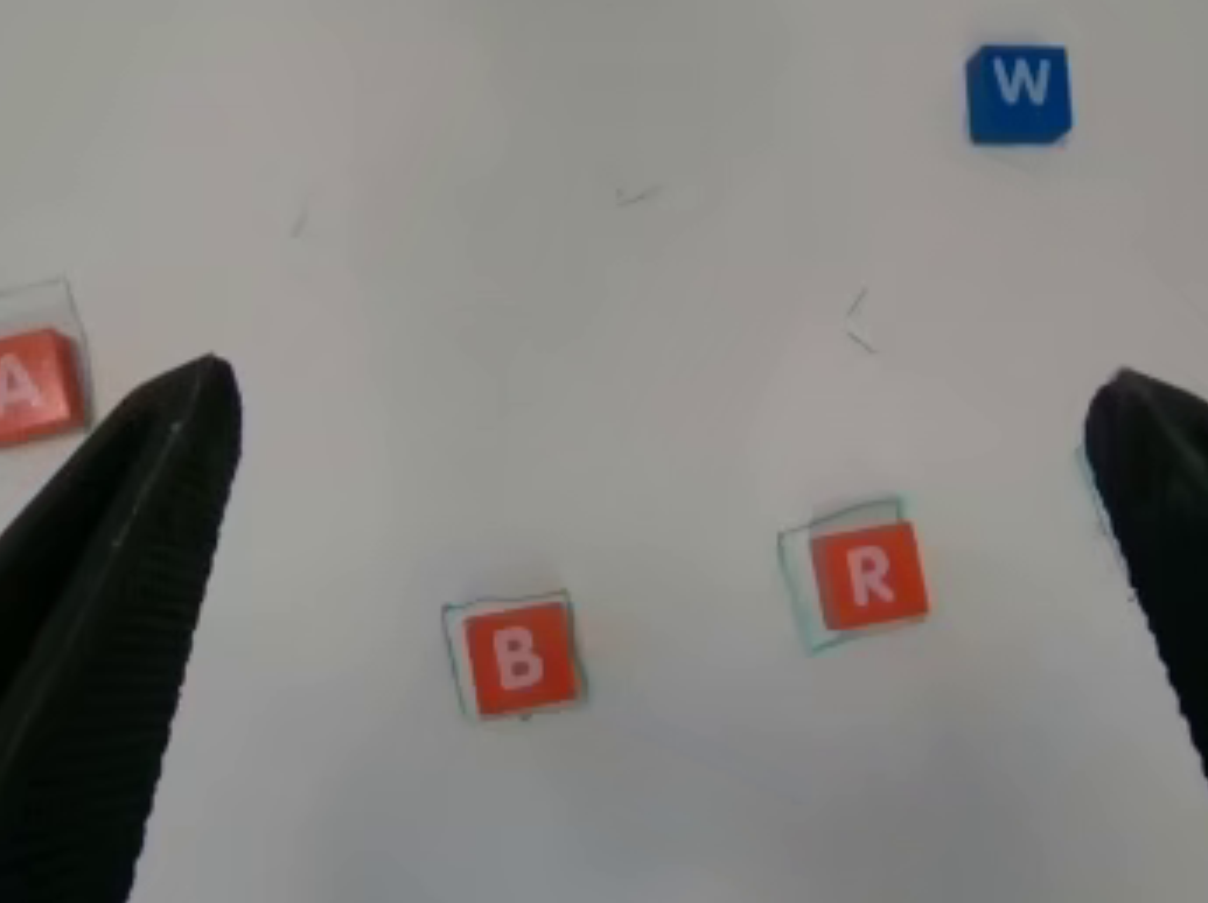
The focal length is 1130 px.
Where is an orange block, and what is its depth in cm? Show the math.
Pixel: (15, 372)
Edge pixels: (8, 336), (32, 439)
Size in pixels = sqrt((32 - 8)^2 + (439 - 336)^2) = 106 px
Actual size: about 3.1 cm
Distance = focal length * actual size / size in pixels = 1130 * 3.1 / 106 = 33.0 cm
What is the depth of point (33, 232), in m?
0.353
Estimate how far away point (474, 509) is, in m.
0.355
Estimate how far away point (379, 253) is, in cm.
36.3
